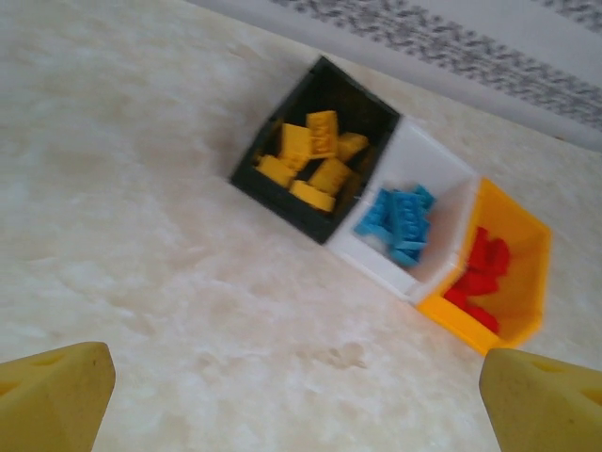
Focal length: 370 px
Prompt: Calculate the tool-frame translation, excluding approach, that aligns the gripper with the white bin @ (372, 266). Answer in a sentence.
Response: In the gripper's own frame, pointing the fingers straight at the white bin @ (372, 266) calls for a shift of 7.8 cm right and 13.4 cm down.

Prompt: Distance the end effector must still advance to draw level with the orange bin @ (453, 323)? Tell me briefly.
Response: About 25.2 cm along the axis.

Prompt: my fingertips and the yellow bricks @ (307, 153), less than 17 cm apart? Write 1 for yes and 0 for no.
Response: 0

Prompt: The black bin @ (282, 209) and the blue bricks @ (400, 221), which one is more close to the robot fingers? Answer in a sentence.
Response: It would be the black bin.

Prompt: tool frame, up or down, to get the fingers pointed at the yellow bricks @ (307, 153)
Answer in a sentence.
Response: You'd move down.

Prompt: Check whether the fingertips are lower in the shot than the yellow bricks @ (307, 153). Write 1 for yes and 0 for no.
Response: 1.

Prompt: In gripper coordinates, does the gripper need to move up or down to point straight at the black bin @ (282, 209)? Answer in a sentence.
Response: To aim directly at the black bin @ (282, 209), the end effector must shift, in its own frame, down.

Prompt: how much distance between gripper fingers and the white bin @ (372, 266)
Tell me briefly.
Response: 30.6 cm.

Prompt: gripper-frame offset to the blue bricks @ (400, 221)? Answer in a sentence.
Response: The gripper should go 11.7 cm right, 10.6 cm down and 31.6 cm forward.

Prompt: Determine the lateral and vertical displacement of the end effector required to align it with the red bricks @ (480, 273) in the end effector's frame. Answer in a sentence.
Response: To line the gripper up with the red bricks @ (480, 273) in its own frame, it should move 22.7 cm right and 17.8 cm down.

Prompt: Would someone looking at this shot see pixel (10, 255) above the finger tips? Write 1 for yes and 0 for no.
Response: 1.

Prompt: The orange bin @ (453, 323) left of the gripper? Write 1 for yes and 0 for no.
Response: 0

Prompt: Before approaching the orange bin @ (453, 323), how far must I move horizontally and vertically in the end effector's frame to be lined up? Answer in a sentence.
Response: To line the gripper up with the orange bin @ (453, 323) in its own frame, it should move 17.3 cm right and 20.0 cm down.

